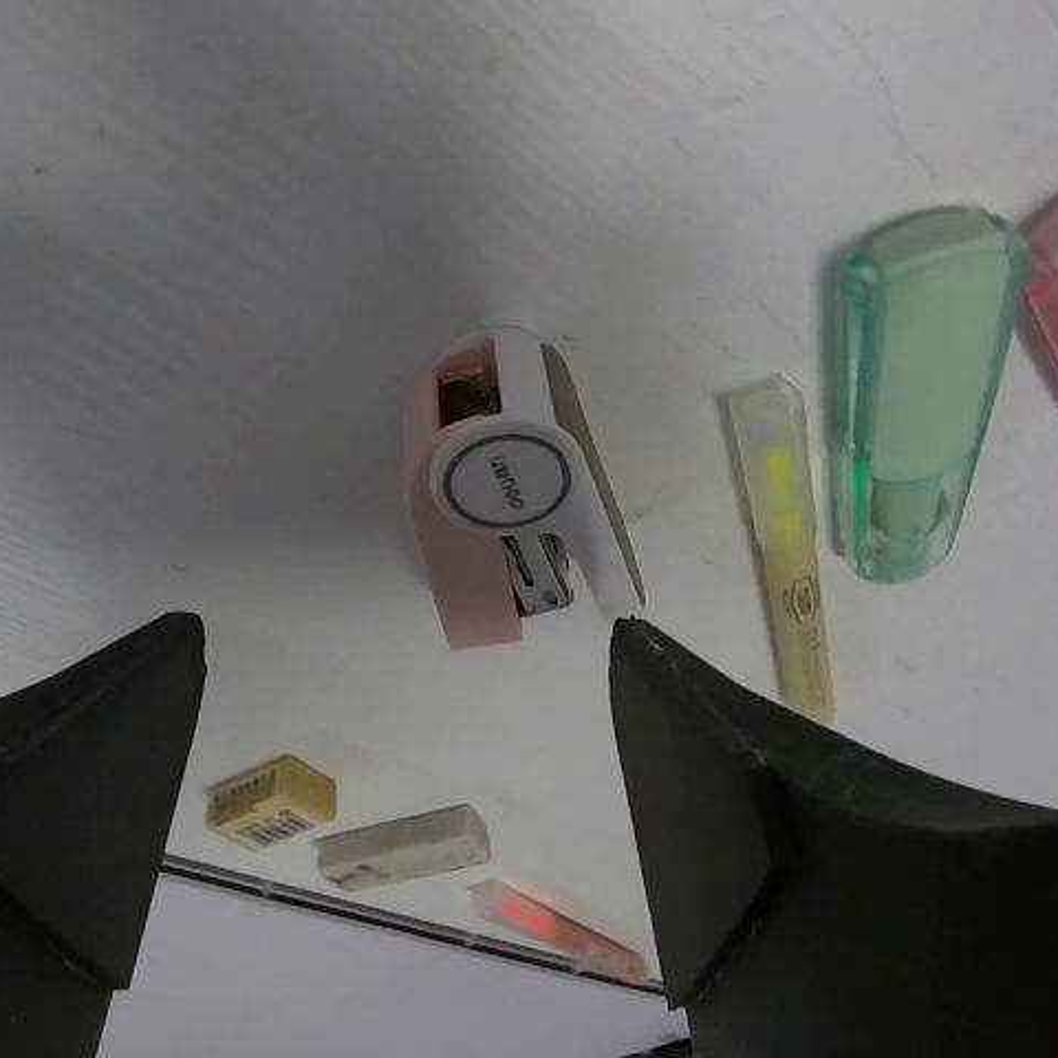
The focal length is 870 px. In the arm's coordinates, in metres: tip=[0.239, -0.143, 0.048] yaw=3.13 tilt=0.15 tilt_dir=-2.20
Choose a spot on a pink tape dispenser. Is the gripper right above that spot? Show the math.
Pink tape dispenser: at (505, 488)
Where the gripper would land: (392, 486)
Error right in the picture ~ 0.019 m
Error up in the picture ~ 0.022 m
Picture right, in the arm's axes = (cos(yaw), sin(yaw)) = (cos(3.13), sin(3.13)) = (-1.000, 0.012)
Picture up, in the arm's axes = (-sin(yaw), cos(yaw)) = (-0.012, -1.000)
Move = error right * picture right + error up * picture up = 0.019 * (-1.000, 0.012) + 0.022 * (-0.012, -1.000) = (-0.019, -0.022) m
New position = tip + move = (0.239, -0.143) + (-0.019, -0.022) = (0.220, -0.165) m
Distance to move = sqrt((-0.019)**2 + (-0.022)**2) = 0.029 m
Lined up (within 0.02 m)? 0.029 >= 0.02, so no
